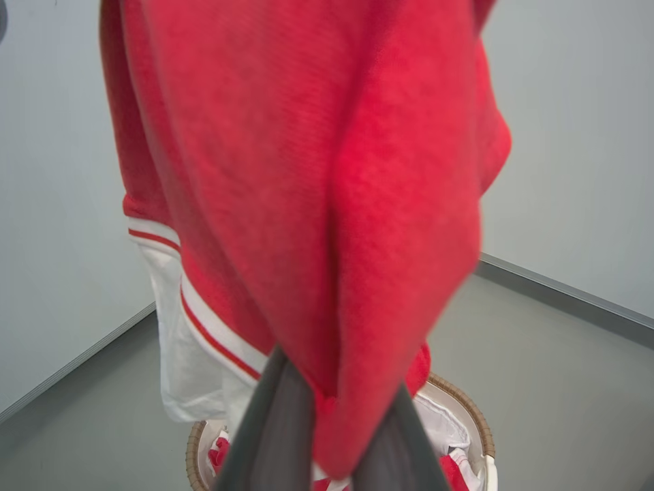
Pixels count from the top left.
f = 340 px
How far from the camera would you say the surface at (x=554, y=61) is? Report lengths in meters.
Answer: 0.422
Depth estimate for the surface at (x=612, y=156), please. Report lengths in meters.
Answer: 0.442
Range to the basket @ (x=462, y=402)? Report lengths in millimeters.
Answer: 370
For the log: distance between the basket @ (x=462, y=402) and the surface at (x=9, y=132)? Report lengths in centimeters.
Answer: 58.3
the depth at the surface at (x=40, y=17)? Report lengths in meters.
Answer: 0.328
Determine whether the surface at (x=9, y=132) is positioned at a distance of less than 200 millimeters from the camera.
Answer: no
